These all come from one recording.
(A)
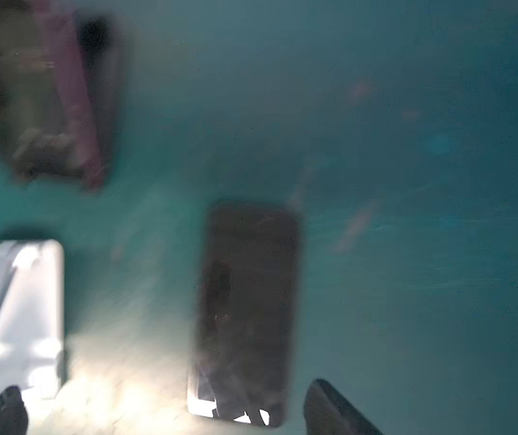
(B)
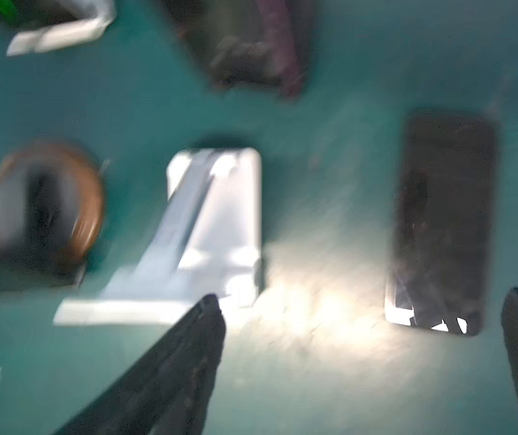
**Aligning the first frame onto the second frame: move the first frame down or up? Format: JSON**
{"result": "up"}

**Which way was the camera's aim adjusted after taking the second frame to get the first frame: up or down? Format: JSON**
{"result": "up"}

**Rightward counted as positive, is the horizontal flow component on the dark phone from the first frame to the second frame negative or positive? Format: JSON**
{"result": "positive"}

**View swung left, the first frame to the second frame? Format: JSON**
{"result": "yes"}

